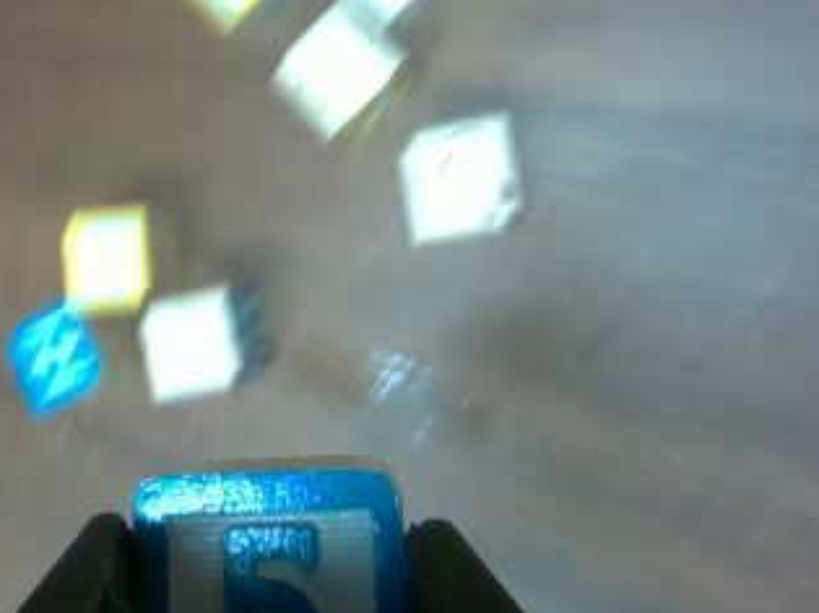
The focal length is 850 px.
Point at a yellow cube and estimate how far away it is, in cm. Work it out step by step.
Pixel: (107, 232)
Opposite edges: (106, 209), (106, 312)
Apparent size = 312 - 209 = 103 px
Real size: about 3.7 cm
Depth = focal length * real size / apparent size = 850 * 3.7 / 103 = 30.5 cm
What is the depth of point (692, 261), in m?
0.270
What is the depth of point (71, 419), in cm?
33.4
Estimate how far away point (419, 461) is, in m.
0.294
